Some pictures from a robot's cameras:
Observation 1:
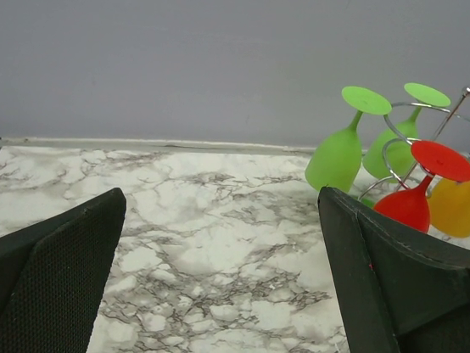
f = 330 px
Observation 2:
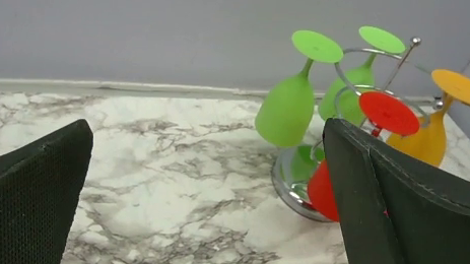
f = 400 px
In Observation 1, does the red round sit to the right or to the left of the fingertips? right
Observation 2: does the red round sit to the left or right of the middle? right
